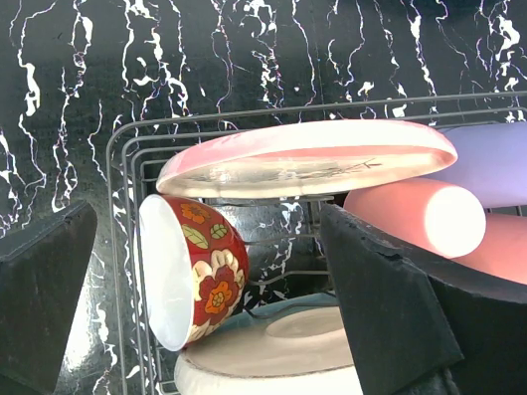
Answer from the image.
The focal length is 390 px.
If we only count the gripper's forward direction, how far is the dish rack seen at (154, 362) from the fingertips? ~0.007 m
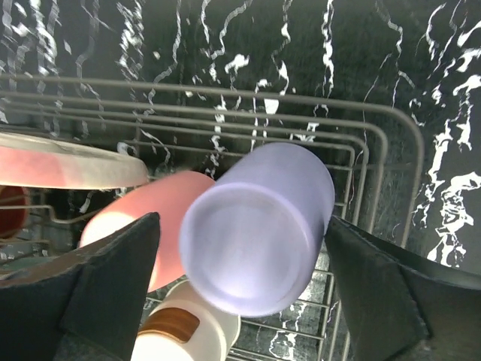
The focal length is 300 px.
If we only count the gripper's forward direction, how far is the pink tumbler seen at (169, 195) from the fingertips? ~0.038 m
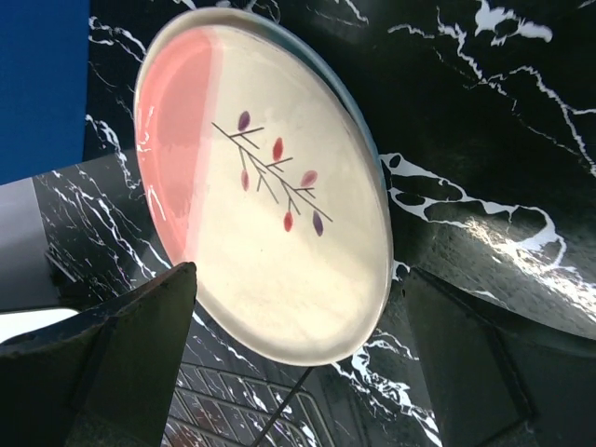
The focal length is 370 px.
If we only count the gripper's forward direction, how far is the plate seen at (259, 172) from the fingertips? ~0.071 m
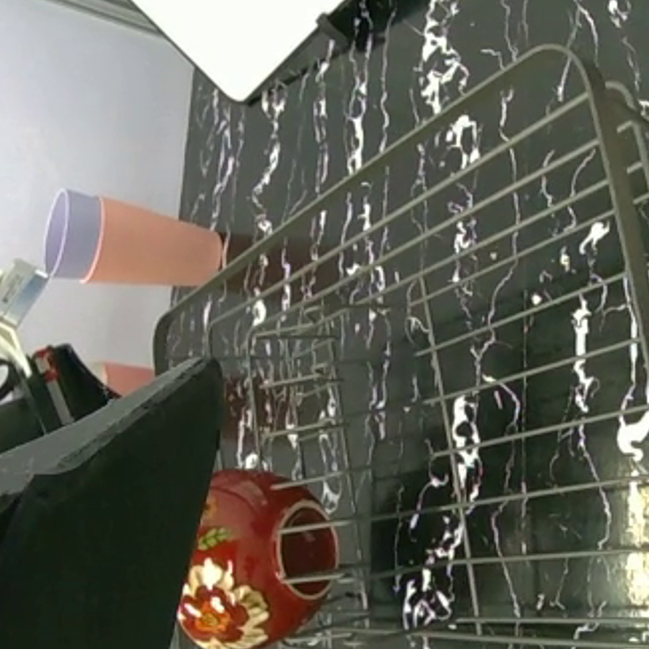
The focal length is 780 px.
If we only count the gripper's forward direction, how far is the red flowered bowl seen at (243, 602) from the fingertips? ~0.064 m
